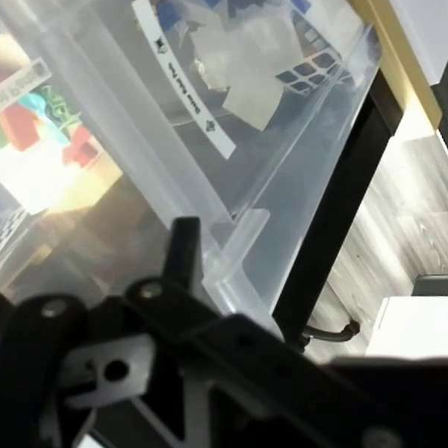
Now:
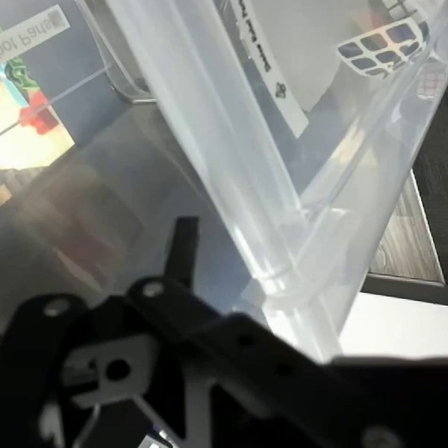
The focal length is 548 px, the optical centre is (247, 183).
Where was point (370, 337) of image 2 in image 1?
[438, 340]
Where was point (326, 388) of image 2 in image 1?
on the gripper
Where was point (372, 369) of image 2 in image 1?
on the gripper
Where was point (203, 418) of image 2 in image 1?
on the gripper
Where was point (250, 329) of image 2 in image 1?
on the gripper
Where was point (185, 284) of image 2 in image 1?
on the gripper
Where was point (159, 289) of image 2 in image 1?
on the gripper
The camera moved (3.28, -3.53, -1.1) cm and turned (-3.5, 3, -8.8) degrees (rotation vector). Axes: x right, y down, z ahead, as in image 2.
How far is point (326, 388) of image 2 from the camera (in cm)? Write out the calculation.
Match in image 1: it moves with the camera, so can't triangulate
Depth ~ 8.0 cm
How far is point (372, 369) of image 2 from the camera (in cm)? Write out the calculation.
Match in image 1: it moves with the camera, so can't triangulate
Depth ~ 9.5 cm
